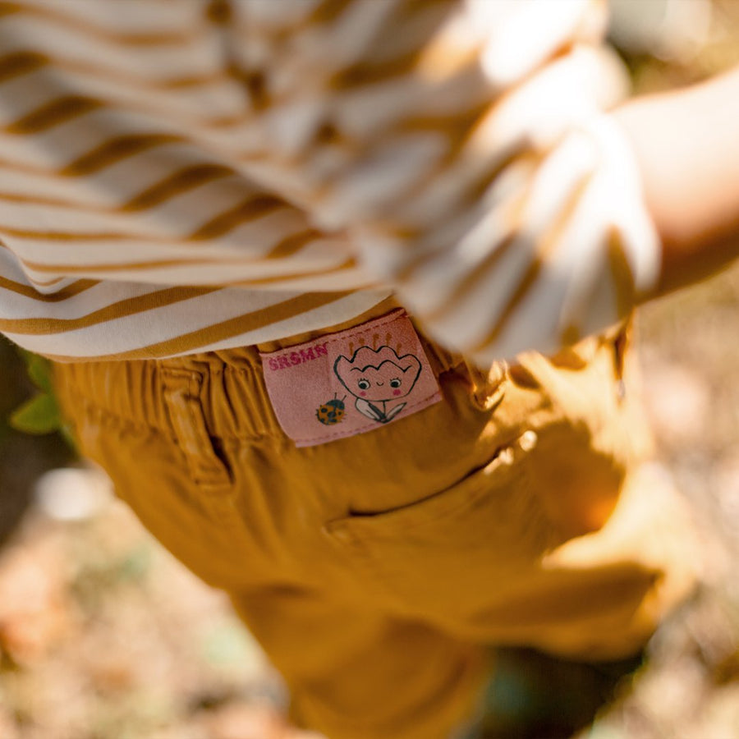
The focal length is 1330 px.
How wide must the gripper open to fit around the belt loop at (193, 428)? [mm] Number only.

12

How far back from the lens is the belt loop at (193, 428)? [mm] Number only.

461

how big is the pink fabric label at (350, 381) lengthwise
[mm] Number only.

53

